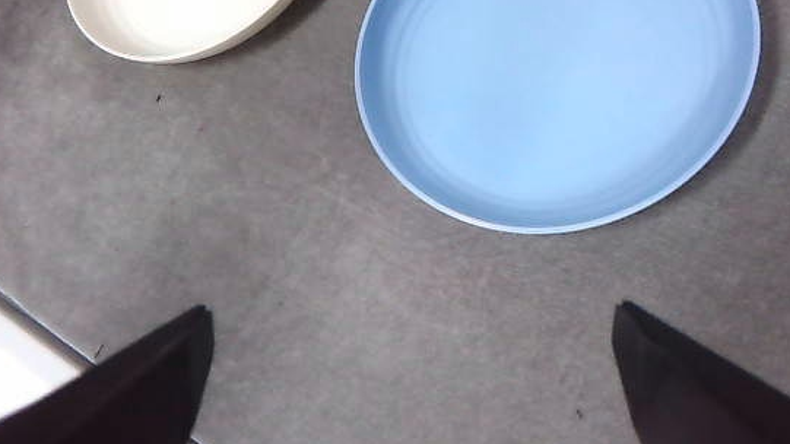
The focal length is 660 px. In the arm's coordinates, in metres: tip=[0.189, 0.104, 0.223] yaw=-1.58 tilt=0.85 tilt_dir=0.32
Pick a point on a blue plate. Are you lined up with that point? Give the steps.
Blue plate: pixel (558, 48)
Spot straight below the gripper: (562, 406)
Gap right in the image ≈ 0.014 m
Gap up in the image ≈ 0.178 m
Image right, in the arm's axes = (cos(yaw), sin(yaw)) = (cos(-1.58), sin(-1.58)) = (-0.009, -1.000)
Image up, in the arm's axes = (-sin(yaw), cos(yaw)) = (1.000, -0.009)
Move = gap right × image right + gap up × image up = 0.014 × (-0.009, -1.000) + 0.178 × (1.000, -0.009) = (0.178, -0.016) m
Goal = tip + move = (0.189, 0.104) + (0.178, -0.016) = (0.367, 0.088) m
Distance to move = √(0.178² + (-0.016)²) = 0.179 m
Lined up (within 0.02 m)? 0.179 ≥ 0.02, so no
